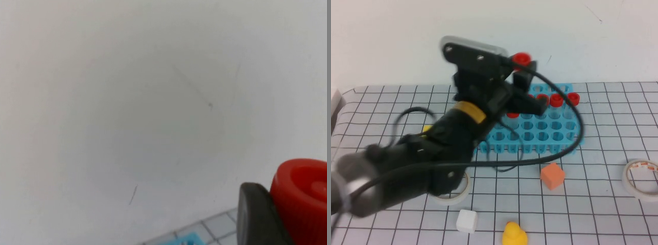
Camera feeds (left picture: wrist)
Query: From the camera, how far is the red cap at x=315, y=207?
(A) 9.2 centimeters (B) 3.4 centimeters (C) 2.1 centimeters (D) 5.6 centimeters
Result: A
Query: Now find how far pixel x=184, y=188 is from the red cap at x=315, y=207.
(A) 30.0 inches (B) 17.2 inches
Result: B
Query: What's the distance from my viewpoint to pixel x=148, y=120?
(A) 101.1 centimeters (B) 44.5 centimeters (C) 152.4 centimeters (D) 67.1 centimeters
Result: B
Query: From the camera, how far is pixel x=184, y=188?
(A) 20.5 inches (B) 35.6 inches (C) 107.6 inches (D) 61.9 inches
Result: A
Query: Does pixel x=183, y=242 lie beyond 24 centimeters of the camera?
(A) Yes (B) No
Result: A
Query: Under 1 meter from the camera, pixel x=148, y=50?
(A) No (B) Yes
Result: B
